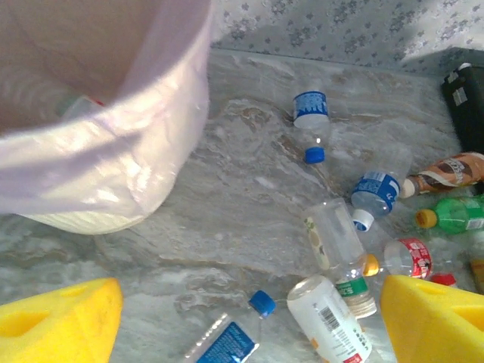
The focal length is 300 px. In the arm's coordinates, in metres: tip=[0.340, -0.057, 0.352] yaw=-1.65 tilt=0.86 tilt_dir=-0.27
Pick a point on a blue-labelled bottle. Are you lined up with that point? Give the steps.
Blue-labelled bottle: at (376, 190)
Going straight down, the gripper lands at: (196, 303)
Gap right in the picture ≈ 0.253 m
Gap up in the picture ≈ 0.157 m
Picture right, in the arm's axes = (cos(yaw), sin(yaw)) = (cos(-1.65), sin(-1.65)) = (-0.079, -0.997)
Picture up, in the arm's axes = (-sin(yaw), cos(yaw)) = (0.997, -0.079)
Move = gap right · picture right + gap up · picture up = 0.253 · (-0.079, -0.997) + 0.157 · (0.997, -0.079) = (0.137, -0.265) m
New position = tip + move = (0.340, -0.057) + (0.137, -0.265) = (0.477, -0.322) m
Length of the move = √(0.137² + (-0.265)²) = 0.298 m
Lined up (within 0.02 m)? 0.298 ≥ 0.02, so no
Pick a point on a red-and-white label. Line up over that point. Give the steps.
Red-and-white label: at (419, 251)
Going straight down, the gripper lands at: (196, 303)
Gap right in the picture ≈ 0.310 m
Gap up in the picture ≈ 0.069 m
Picture right, in the arm's axes = (cos(yaw), sin(yaw)) = (cos(-1.65), sin(-1.65)) = (-0.079, -0.997)
Picture up, in the arm's axes = (-sin(yaw), cos(yaw)) = (0.997, -0.079)
Move = gap right · picture right + gap up · picture up = 0.310 · (-0.079, -0.997) + 0.069 · (0.997, -0.079) = (0.044, -0.315) m
New position = tip + move = (0.340, -0.057) + (0.044, -0.315) = (0.384, -0.372) m
Length of the move = √(0.044² + (-0.315)²) = 0.318 m
Lined up before moving (within 0.02 m)? 0.318 ≥ 0.02, so no
